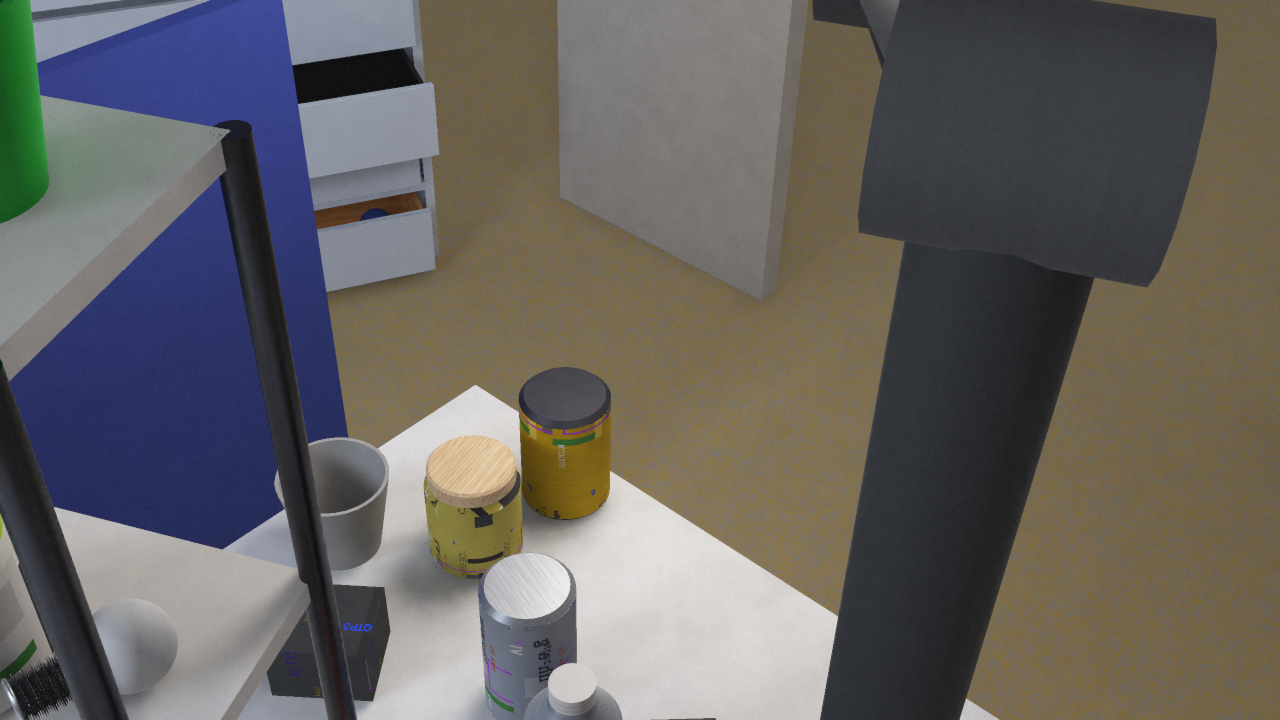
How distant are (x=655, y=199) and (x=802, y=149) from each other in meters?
0.53

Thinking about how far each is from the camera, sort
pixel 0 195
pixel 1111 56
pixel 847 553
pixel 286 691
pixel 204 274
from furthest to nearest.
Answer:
1. pixel 847 553
2. pixel 204 274
3. pixel 286 691
4. pixel 0 195
5. pixel 1111 56

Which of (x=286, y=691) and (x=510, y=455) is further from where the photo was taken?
(x=510, y=455)

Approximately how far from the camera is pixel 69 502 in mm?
1249

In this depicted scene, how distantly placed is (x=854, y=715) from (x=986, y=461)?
17.6 centimetres

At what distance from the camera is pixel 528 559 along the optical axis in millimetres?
923

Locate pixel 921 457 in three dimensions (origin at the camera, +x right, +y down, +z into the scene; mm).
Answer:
(99, 34, 473)

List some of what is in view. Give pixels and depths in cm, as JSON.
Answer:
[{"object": "can", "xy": [525, 628], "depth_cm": 88.3}, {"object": "bulb", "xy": [128, 650], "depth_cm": 61.8}]

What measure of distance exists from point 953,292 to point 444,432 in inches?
32.53

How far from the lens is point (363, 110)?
2213mm

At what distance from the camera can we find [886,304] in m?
2.57

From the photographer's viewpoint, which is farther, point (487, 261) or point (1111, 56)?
point (487, 261)

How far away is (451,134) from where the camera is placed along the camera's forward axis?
9.903 feet

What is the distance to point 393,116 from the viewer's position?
2.24m

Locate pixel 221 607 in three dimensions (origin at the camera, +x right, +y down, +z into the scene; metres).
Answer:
(-0.213, 0.126, 0.686)

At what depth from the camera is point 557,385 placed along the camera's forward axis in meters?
1.08

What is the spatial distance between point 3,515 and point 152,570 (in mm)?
261

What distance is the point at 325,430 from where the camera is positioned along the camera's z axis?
1.48 m
